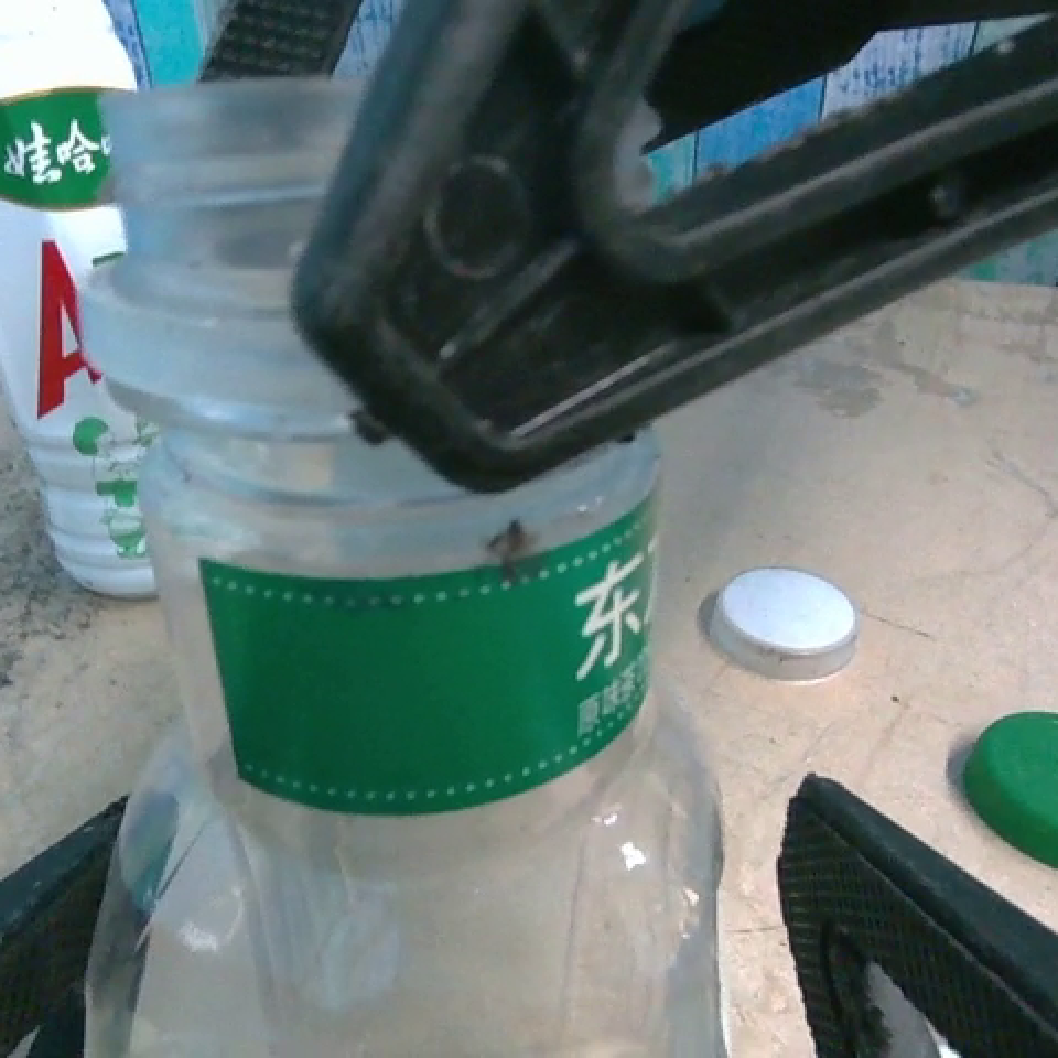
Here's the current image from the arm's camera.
Operator: If this photo were flipped top to bottom, would the white bottle seen at (14, 76) appear to the left or right of the white cap seen at (783, 622)?
Robot: left
Operator: To correct an aim that landed on the white cap seen at (783, 622) when the white bottle seen at (14, 76) was the target, which way in the image should it move, right or left?
Robot: left
